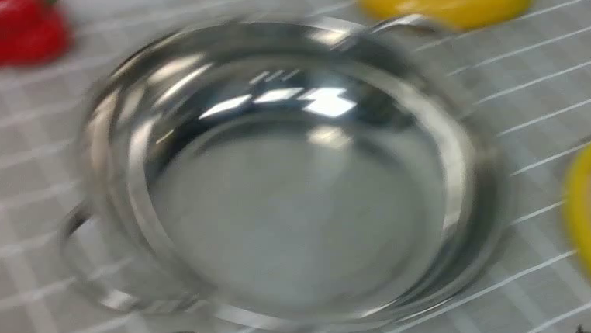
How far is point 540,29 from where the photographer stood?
0.682m

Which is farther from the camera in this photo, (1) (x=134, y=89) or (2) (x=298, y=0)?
(2) (x=298, y=0)

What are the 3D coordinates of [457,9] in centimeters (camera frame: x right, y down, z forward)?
(14.8, -14.4, 64.0)

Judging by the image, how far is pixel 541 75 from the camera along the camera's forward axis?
63.3 centimetres

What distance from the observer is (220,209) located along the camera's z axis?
486 mm

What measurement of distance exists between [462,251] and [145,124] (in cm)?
23.6

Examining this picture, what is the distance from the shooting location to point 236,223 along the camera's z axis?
47.8 centimetres

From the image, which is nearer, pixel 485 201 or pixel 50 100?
pixel 485 201

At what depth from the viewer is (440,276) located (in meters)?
0.419

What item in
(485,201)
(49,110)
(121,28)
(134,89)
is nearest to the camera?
(485,201)

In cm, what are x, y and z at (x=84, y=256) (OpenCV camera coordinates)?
(-13.6, 5.9, 46.8)

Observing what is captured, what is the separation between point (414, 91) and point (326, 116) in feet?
0.231

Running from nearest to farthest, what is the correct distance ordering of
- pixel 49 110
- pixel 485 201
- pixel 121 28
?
1. pixel 485 201
2. pixel 49 110
3. pixel 121 28

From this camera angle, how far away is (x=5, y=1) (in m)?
0.538

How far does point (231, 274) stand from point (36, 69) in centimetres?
26.1

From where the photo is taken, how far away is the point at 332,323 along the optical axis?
0.394 metres

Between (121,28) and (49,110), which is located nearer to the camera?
(49,110)

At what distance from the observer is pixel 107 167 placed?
1.564ft

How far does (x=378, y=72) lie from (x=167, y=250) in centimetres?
20.6

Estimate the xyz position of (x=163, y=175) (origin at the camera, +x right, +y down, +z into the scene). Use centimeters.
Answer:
(-9.1, 0.7, 49.7)

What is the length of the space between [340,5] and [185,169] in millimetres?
257

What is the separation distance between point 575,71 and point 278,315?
0.400 metres

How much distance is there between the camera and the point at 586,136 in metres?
0.583
